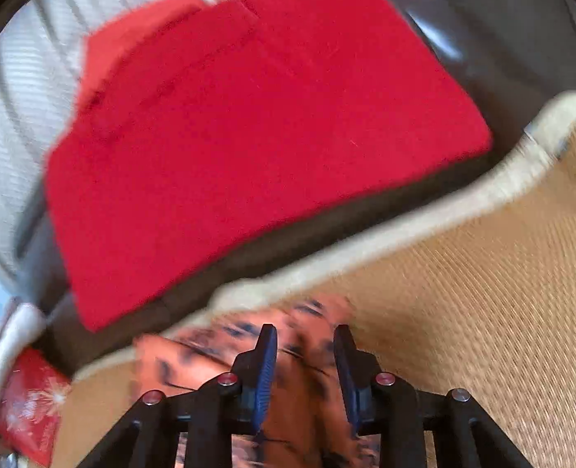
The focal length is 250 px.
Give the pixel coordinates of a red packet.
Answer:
[33, 402]

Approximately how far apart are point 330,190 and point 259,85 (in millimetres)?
180

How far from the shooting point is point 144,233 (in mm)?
342

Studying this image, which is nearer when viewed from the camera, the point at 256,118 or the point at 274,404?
the point at 274,404

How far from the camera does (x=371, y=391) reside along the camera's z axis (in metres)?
0.07

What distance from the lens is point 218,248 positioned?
347 millimetres

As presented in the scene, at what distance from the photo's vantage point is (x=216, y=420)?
0.05 m

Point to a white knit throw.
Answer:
[8, 97]

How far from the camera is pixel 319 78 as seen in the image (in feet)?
0.98

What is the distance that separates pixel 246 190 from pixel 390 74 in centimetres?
26.8

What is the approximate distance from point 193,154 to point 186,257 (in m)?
0.15

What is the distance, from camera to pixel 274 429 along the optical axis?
0.385 feet

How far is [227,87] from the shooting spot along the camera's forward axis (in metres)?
0.31

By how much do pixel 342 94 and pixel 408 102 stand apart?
9.6 cm

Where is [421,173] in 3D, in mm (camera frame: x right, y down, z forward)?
(188, -91, 319)

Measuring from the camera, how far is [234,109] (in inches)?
12.28

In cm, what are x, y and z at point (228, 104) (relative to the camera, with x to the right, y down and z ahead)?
(-8.2, -18.1, 31.2)

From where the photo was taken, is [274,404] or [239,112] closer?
[274,404]
